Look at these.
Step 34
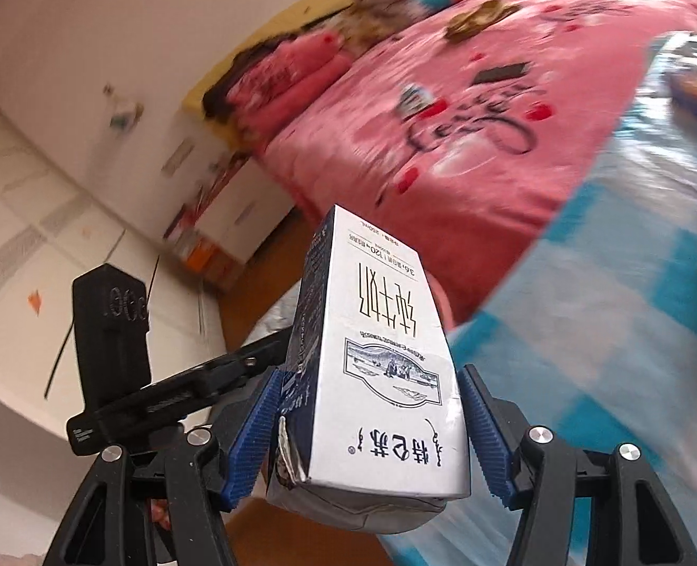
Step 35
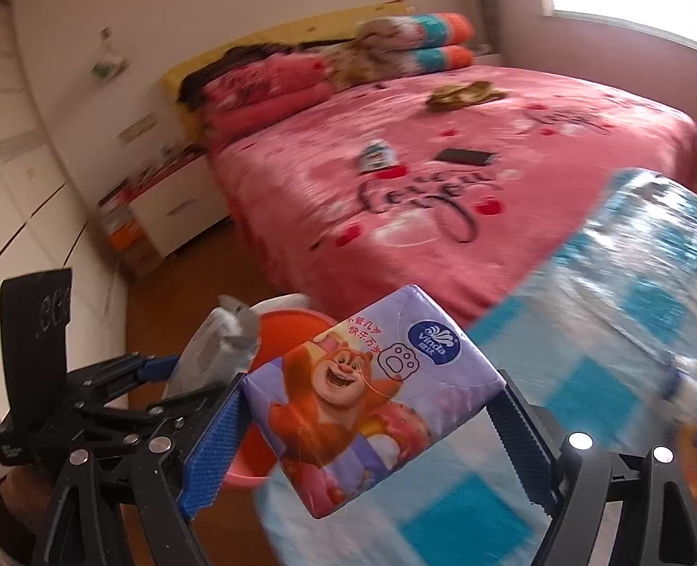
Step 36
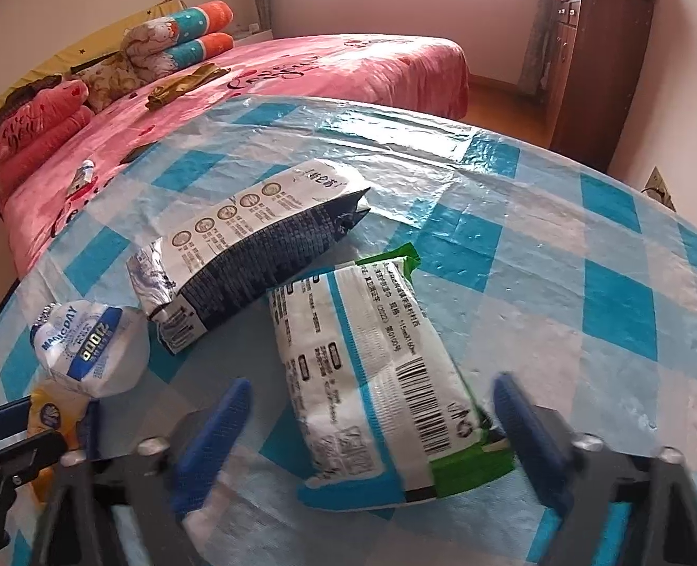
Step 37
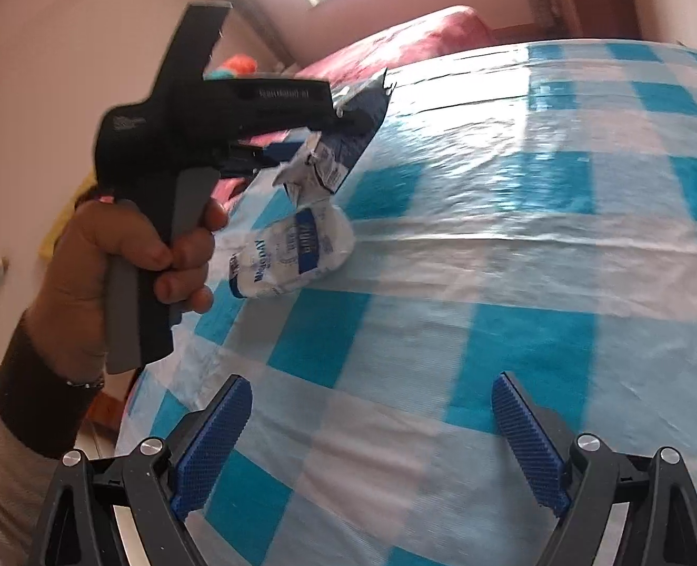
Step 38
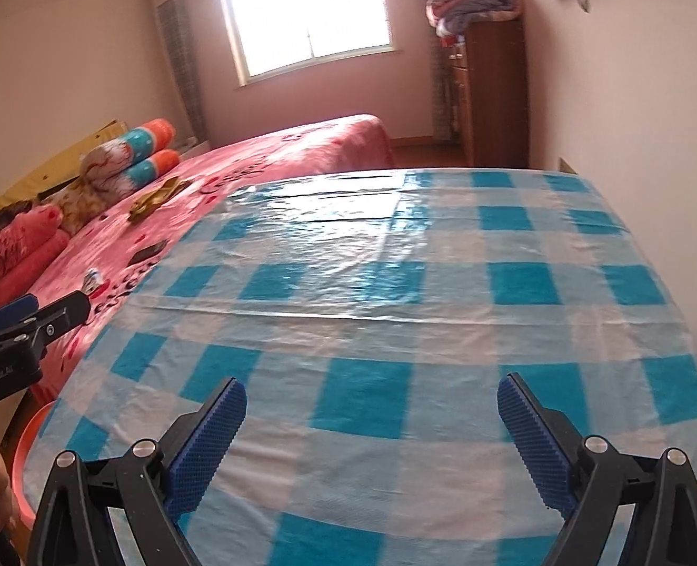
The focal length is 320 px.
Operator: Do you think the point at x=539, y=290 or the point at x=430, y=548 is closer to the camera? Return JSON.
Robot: {"value": "point at x=430, y=548"}
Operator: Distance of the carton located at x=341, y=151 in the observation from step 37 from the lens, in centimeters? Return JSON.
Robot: {"value_cm": 21.0}
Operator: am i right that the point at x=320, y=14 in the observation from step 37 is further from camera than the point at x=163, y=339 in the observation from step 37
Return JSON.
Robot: {"value": true}
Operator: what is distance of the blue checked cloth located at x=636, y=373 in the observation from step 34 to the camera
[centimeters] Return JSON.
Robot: {"value_cm": 9.9}
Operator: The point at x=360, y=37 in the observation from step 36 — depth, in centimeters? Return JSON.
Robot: {"value_cm": 127.7}
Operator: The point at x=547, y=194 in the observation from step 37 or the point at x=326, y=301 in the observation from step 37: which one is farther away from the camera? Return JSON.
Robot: {"value": "point at x=326, y=301 in the observation from step 37"}
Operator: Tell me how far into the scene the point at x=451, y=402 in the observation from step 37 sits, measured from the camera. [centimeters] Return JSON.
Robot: {"value_cm": 12.6}
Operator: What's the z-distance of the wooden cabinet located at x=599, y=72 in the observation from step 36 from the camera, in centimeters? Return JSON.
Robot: {"value_cm": 79.3}
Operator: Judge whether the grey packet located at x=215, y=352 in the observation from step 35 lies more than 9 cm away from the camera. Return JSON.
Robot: {"value": true}
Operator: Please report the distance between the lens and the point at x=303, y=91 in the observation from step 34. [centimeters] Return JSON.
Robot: {"value_cm": 139.6}
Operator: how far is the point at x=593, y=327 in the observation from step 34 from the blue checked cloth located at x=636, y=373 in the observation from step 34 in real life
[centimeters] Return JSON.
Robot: {"value_cm": 3.4}
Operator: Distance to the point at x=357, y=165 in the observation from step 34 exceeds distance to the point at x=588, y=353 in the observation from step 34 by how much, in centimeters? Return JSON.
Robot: {"value_cm": 53.5}
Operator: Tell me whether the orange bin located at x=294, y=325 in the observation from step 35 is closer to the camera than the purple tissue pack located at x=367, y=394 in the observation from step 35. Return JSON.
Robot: {"value": false}
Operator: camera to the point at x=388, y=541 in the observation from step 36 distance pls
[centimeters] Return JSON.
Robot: {"value_cm": 8.9}
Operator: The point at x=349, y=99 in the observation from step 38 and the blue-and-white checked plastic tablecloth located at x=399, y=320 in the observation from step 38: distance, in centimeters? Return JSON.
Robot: {"value_cm": 269.7}
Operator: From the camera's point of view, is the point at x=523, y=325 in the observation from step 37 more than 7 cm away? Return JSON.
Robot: {"value": true}
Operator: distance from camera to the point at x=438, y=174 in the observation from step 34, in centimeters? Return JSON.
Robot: {"value_cm": 42.7}
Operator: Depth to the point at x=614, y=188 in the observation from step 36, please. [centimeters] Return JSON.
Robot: {"value_cm": 20.4}
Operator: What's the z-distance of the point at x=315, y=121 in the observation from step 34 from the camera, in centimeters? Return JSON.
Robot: {"value_cm": 116.2}
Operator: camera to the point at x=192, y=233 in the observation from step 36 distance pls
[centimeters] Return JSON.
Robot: {"value_cm": 15.5}
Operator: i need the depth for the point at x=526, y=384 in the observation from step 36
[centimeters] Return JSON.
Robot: {"value_cm": 12.1}
